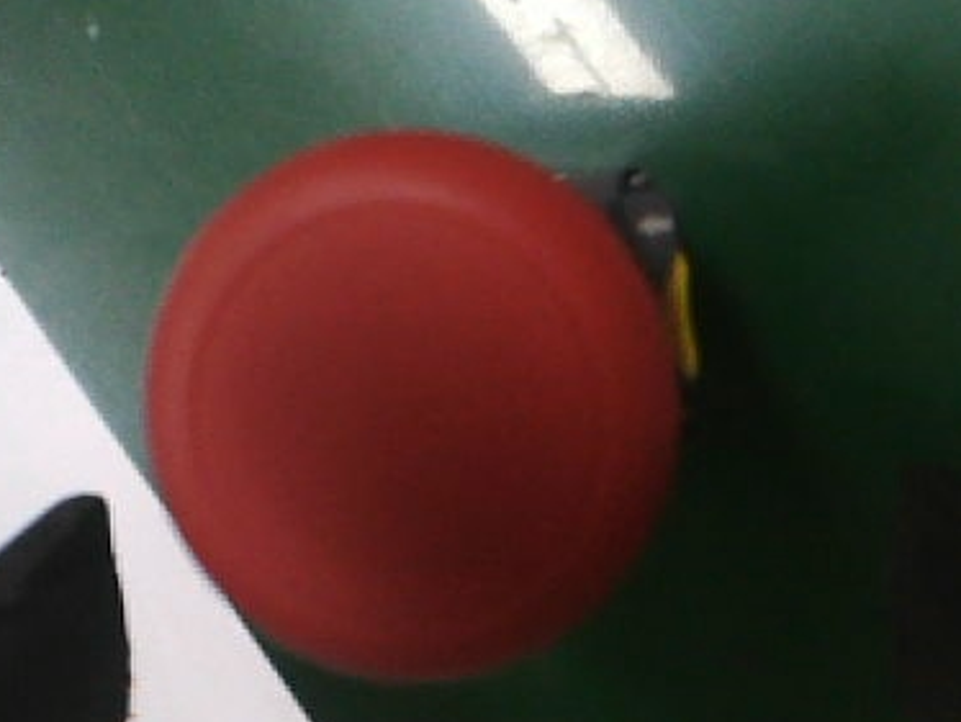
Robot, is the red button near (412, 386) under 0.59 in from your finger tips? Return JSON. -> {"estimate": false}
